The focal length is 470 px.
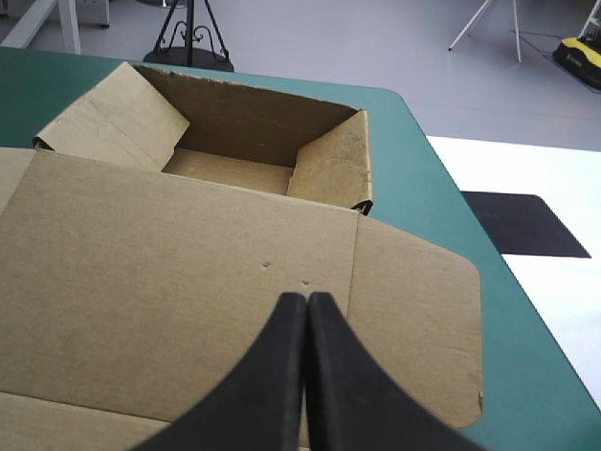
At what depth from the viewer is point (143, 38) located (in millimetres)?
2917

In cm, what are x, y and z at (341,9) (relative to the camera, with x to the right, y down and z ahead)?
(34.8, -185.3, 398.2)

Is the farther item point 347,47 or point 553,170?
point 347,47

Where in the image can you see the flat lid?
(167,263)

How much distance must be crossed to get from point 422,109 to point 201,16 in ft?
5.40

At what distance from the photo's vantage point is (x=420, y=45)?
11.835ft

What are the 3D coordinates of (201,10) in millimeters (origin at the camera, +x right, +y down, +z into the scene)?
(-701, -1525, 3295)

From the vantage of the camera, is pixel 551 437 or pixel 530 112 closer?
pixel 551 437

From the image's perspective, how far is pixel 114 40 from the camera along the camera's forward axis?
9.265 feet

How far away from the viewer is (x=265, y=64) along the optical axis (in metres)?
2.88

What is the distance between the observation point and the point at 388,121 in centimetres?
76.1

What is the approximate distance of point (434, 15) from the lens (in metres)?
4.27

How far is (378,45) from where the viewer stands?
3460 mm

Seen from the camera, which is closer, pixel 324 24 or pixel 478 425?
pixel 478 425

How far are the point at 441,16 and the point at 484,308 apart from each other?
4.44 metres

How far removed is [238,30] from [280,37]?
11.65 inches

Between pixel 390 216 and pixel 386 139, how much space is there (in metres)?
0.19

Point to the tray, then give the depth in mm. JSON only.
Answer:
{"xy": [235, 170], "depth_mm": 581}

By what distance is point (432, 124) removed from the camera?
2.63 metres
